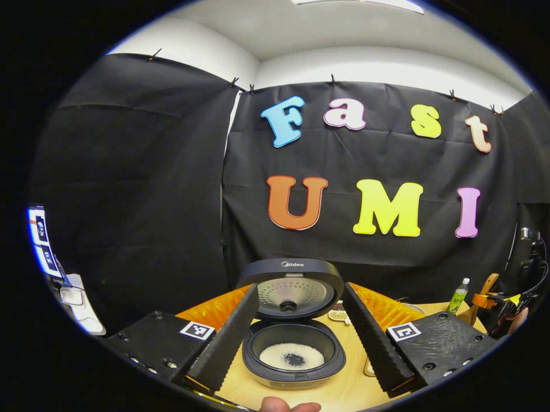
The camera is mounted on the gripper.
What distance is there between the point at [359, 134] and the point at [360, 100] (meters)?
about 0.267 m
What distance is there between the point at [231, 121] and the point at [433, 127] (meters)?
about 1.265 m
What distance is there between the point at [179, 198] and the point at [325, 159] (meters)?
about 0.810 m
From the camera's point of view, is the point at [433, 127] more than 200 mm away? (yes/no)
yes
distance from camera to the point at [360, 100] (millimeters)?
about 809 mm
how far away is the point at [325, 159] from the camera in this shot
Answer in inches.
about 36.0 in
